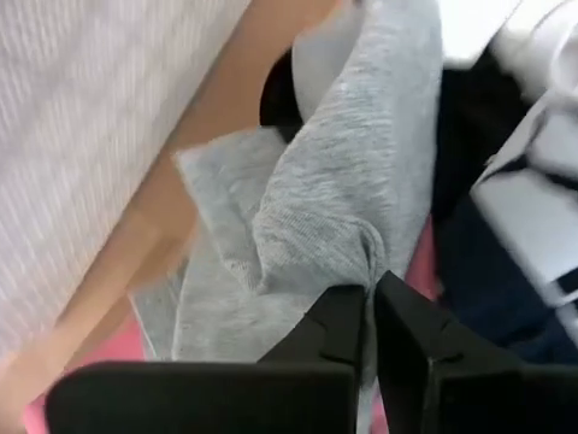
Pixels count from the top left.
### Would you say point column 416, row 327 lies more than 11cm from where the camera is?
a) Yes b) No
b

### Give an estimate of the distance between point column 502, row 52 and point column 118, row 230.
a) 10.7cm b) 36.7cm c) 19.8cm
c

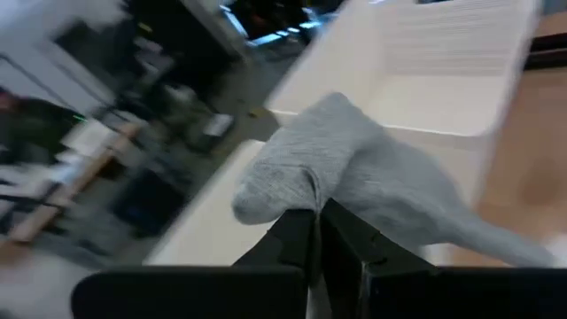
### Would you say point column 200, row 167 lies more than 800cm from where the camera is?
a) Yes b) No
b

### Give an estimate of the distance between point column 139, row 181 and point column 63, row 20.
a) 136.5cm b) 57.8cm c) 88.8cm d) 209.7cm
d

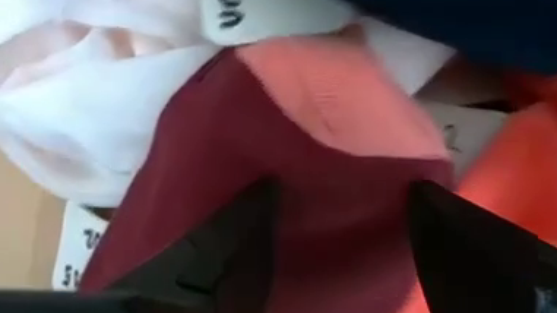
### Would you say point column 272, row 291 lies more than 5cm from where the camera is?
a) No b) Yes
b

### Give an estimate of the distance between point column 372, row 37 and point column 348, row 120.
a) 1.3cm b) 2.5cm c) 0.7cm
b

